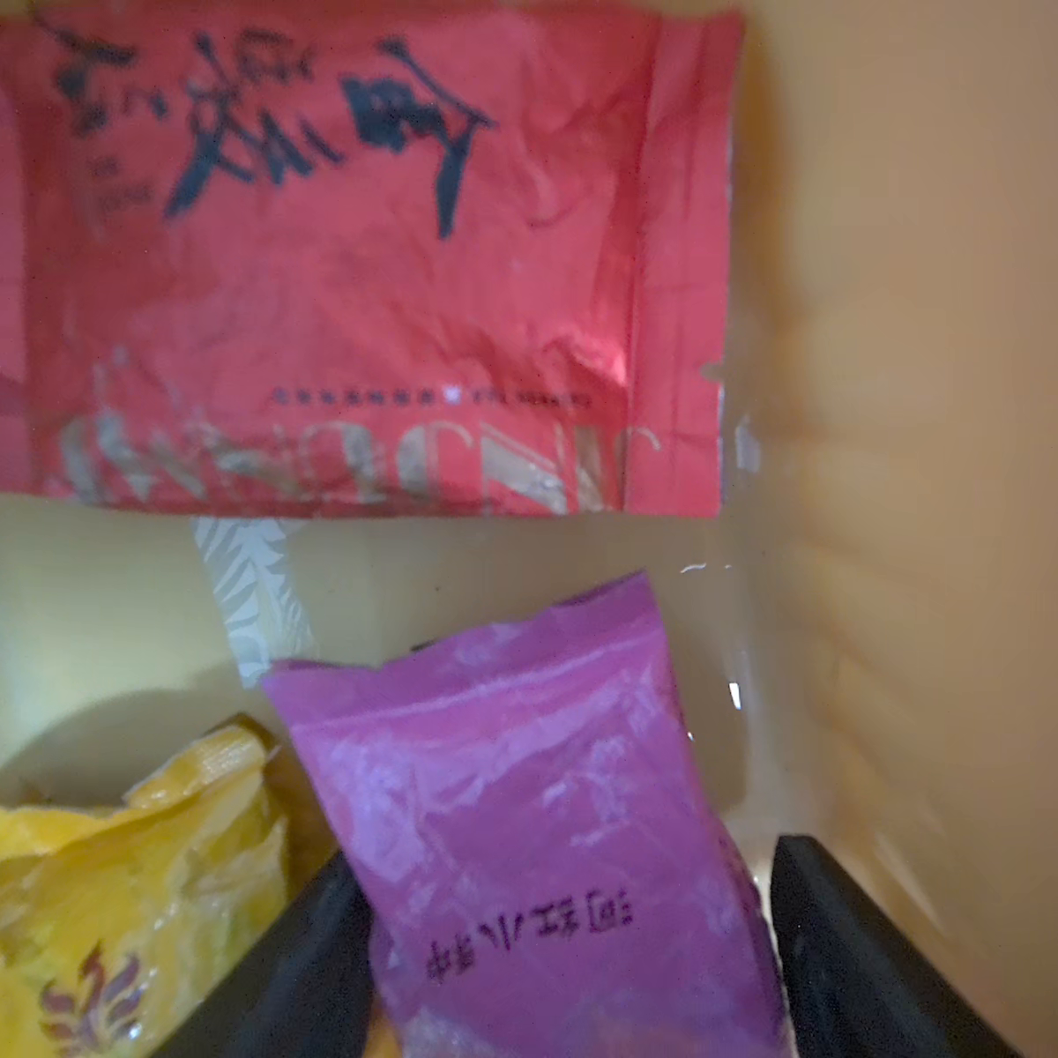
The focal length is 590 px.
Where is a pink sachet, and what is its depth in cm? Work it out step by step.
Location: (569, 931)
Endpoints: (376, 917), (705, 802)
Size in pixels = sqrt((705 - 376)^2 + (917 - 802)^2) = 349 px
Physical size: about 4.3 cm
Distance from the camera = focal length * physical size / size in pixels = 590 * 4.3 / 349 = 7.3 cm
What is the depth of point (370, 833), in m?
0.07
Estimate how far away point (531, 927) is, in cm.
7.4
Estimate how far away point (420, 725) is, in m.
0.07
